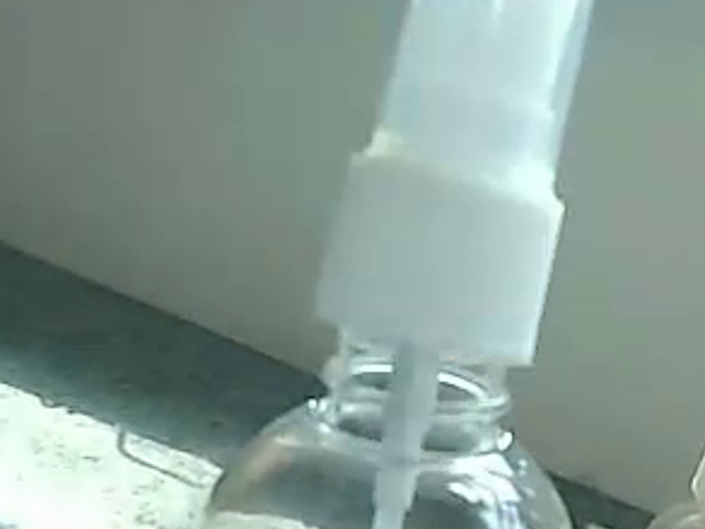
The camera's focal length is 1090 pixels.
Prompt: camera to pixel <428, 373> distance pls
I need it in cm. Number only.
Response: 11.1

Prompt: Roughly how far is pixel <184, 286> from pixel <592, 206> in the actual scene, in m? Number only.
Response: 0.254

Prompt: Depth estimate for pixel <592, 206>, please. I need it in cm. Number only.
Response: 48.6

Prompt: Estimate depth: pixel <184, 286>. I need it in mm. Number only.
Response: 632

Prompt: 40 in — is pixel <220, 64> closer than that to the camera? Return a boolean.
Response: True

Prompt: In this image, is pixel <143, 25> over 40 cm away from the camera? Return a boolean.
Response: True

